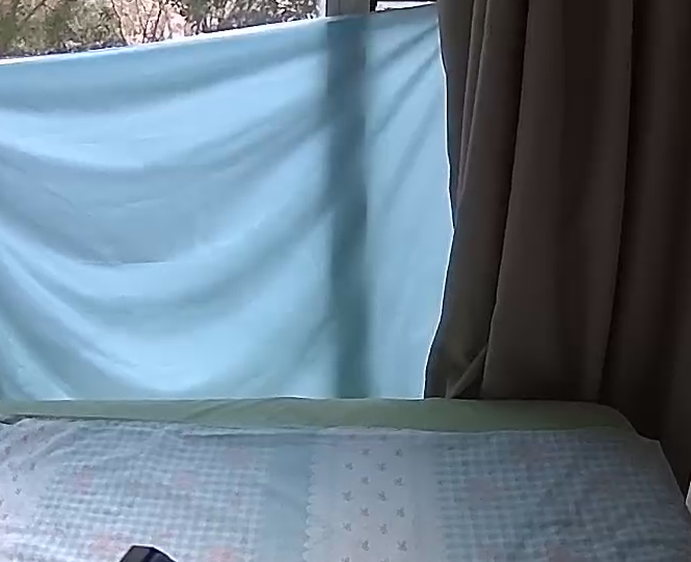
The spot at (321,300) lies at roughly 123 cm from the camera.
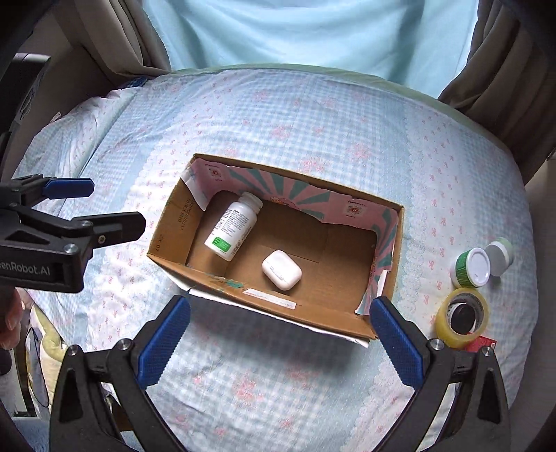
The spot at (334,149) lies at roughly 38 cm from the camera.
